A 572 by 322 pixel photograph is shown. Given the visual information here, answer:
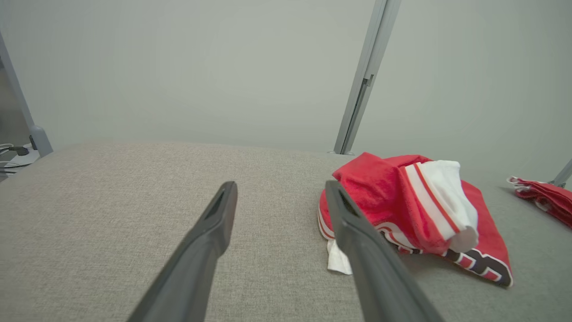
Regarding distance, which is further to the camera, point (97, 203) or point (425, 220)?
point (97, 203)

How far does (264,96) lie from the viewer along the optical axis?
667 mm

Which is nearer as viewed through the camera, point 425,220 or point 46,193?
point 425,220

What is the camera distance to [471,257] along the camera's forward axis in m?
0.215

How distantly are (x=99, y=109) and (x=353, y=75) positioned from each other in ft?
2.438

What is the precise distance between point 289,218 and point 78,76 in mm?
709

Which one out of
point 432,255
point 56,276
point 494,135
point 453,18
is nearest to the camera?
point 56,276

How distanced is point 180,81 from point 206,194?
46.7 cm

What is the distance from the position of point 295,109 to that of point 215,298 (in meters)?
0.591

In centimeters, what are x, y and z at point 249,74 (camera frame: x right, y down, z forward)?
(-10.4, -24.0, 63.6)

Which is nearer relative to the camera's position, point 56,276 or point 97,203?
point 56,276

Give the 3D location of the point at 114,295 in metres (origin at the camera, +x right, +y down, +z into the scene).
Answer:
(-0.139, 0.108, 0.169)

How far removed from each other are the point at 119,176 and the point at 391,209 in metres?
0.346

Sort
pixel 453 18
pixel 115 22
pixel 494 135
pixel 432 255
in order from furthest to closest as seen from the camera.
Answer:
pixel 494 135 > pixel 453 18 > pixel 115 22 > pixel 432 255

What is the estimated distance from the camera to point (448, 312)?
18.8 centimetres

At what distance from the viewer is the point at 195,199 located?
276 millimetres

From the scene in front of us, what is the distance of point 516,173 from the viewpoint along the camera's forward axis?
0.878 meters

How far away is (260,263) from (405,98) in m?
0.715

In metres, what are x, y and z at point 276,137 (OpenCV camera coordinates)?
(-0.033, -0.074, 0.731)

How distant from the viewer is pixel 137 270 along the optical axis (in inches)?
7.42

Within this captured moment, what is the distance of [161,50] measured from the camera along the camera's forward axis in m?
0.582

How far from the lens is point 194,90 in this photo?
2.093 ft

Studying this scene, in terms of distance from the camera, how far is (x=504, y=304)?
20.1 centimetres
